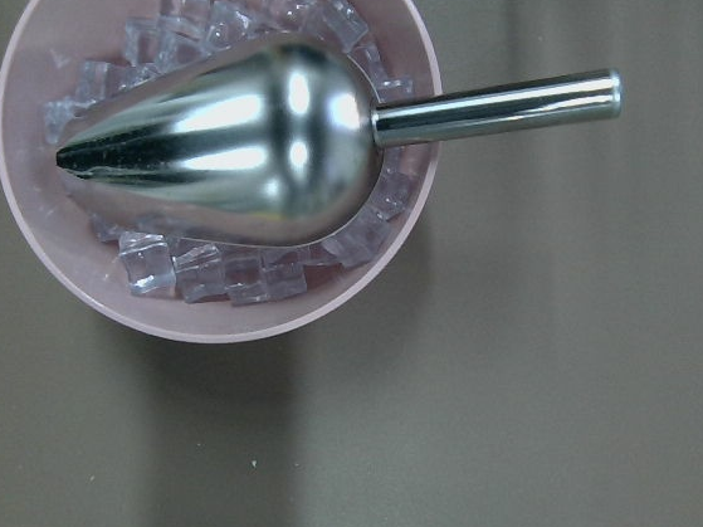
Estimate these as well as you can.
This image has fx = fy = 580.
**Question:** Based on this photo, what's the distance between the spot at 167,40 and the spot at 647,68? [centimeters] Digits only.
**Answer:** 27.6

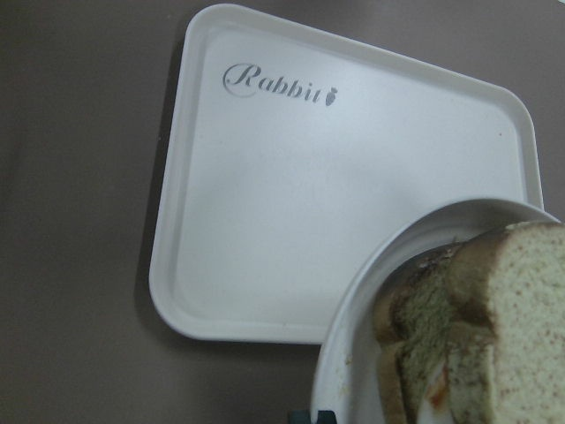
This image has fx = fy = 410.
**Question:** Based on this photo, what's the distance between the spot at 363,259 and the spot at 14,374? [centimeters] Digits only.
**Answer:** 21.5

